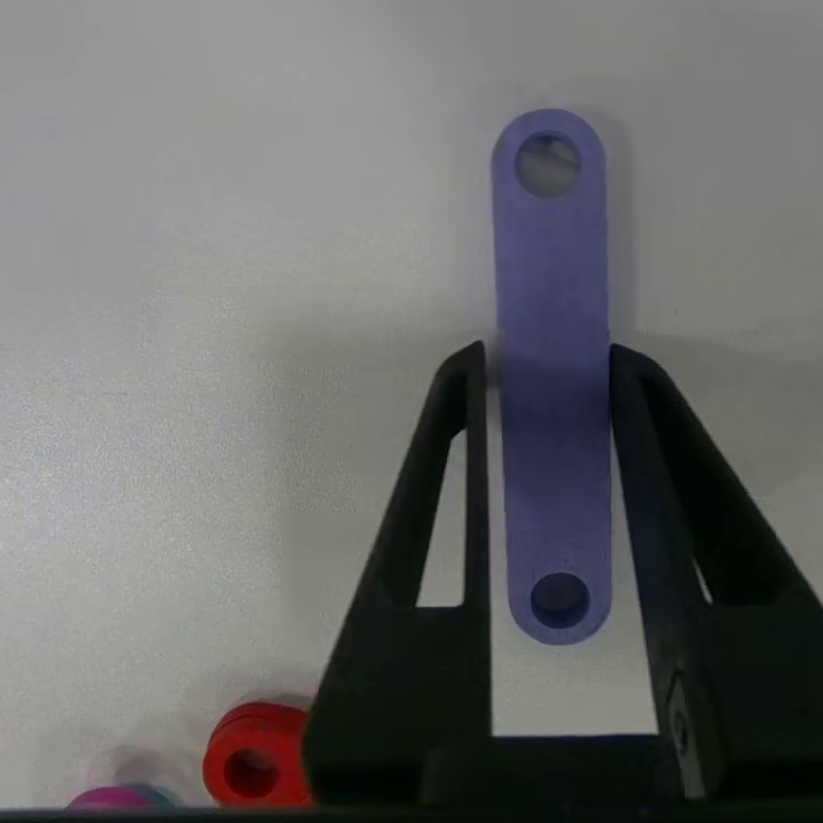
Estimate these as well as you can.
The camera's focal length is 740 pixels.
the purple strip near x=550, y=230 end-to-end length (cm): 8
